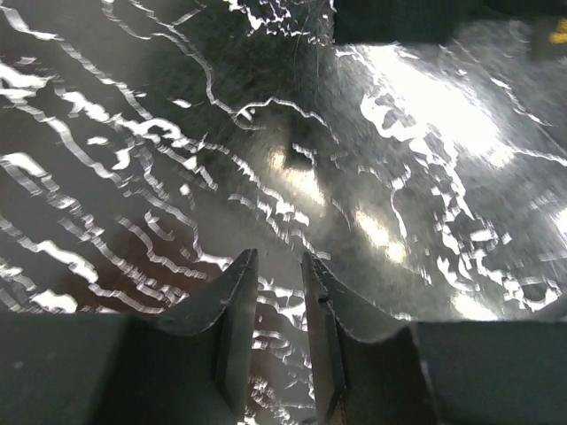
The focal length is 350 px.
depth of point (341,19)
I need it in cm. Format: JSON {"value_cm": 19.3}
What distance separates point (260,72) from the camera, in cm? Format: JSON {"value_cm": 20.9}
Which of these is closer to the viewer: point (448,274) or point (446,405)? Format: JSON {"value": "point (446,405)"}
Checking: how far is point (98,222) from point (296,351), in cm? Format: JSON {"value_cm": 19.3}
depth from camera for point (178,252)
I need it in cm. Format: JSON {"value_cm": 26.9}
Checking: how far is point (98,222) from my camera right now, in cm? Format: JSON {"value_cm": 26.6}
